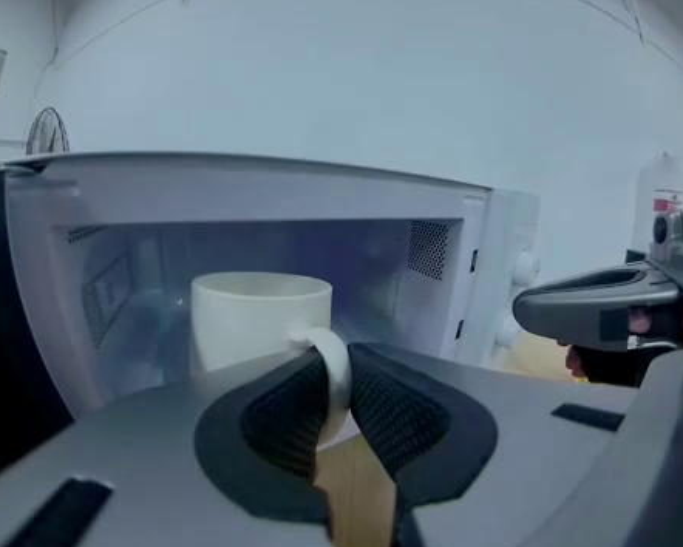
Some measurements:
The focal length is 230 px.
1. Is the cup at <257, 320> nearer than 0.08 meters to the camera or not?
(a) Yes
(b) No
b
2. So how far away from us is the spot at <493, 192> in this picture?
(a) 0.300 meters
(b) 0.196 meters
b
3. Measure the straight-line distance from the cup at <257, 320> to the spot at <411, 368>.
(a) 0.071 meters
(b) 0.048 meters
a
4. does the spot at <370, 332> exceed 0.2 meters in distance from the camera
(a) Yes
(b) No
a
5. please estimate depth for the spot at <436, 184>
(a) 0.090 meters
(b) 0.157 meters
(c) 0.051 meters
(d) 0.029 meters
b
